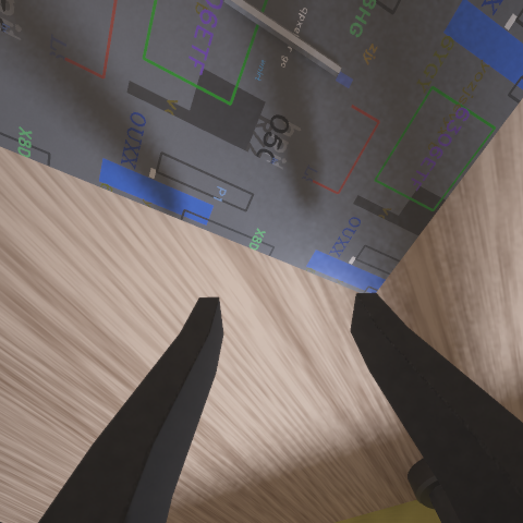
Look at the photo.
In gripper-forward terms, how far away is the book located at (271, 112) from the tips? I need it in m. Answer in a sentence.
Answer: In the pointing direction, the distance still to close between the jaws and the book located at (271, 112) is 0.045 metres.
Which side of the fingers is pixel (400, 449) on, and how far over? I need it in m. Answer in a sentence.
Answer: With respect to the gripper tips, the lateral displacement of pixel (400, 449) is 0.139 metres right.
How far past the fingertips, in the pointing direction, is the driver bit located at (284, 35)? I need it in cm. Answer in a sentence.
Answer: The gripper's remaining advance to be level with the driver bit located at (284, 35) is 4.1 centimetres.
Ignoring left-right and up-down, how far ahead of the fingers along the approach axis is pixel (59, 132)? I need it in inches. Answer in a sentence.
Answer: The axial distance from the jaws to pixel (59, 132) is 1.6 inches.
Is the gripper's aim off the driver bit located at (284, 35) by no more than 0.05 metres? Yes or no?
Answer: no
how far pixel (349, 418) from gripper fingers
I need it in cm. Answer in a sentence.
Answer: From the end effector fingertips to pixel (349, 418) it is 19.4 centimetres.
